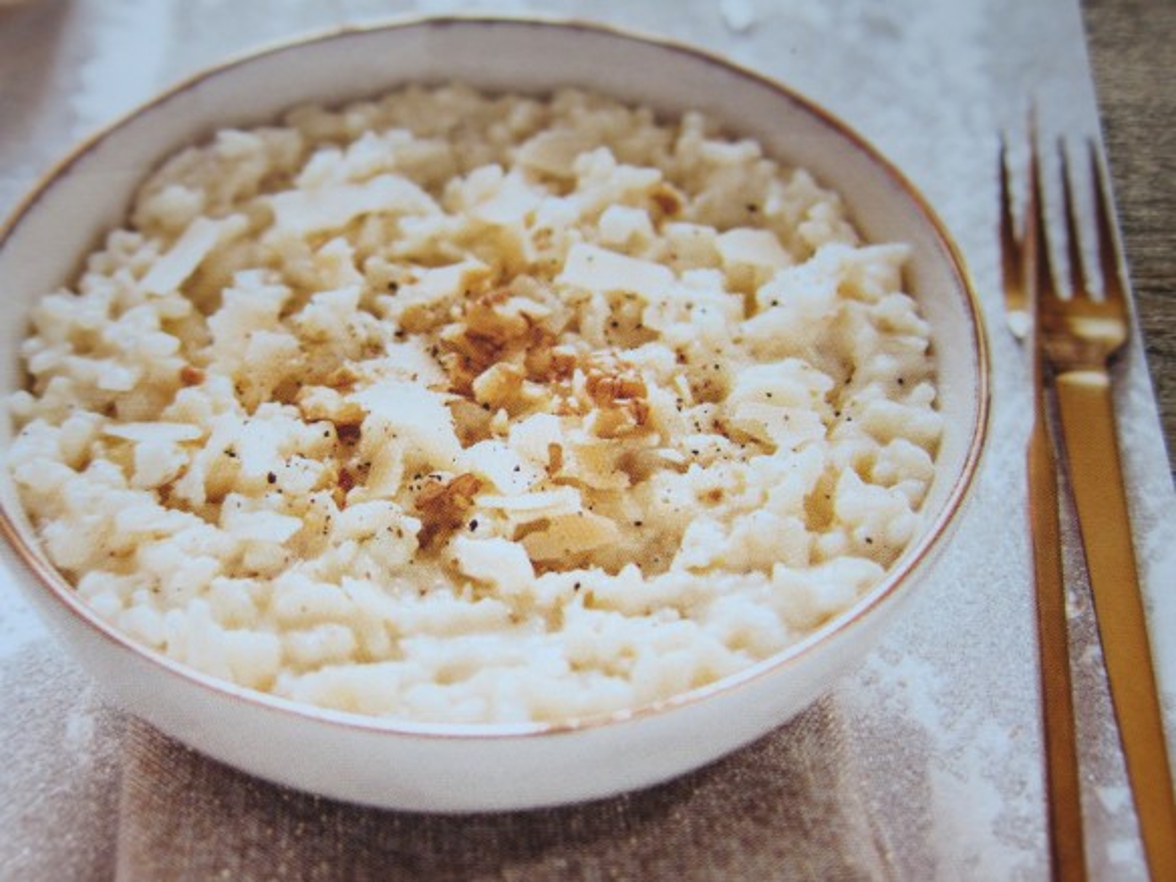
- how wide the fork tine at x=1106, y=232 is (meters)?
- About 0.003 m
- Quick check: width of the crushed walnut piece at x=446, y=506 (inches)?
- About 0.3 in
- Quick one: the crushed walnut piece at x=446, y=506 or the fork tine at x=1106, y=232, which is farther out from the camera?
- The fork tine
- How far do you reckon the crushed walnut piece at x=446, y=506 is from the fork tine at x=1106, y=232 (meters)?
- About 0.154 m
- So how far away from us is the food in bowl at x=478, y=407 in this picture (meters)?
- About 0.366 m
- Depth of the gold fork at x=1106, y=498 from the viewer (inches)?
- About 14.7 in
